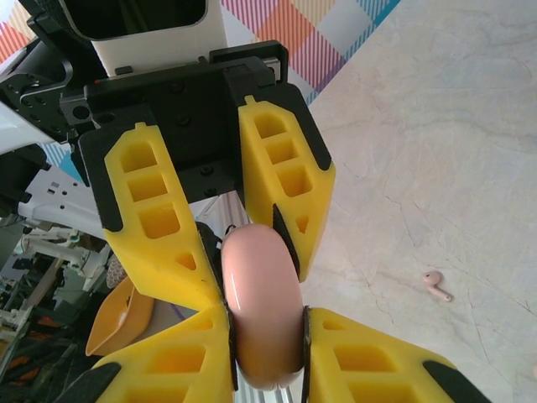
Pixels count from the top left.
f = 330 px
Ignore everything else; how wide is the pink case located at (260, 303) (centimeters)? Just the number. 1.8
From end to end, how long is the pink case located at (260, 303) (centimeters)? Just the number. 4.3
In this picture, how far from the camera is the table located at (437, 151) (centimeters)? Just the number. 38.5
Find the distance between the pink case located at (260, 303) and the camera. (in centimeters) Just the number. 8.0
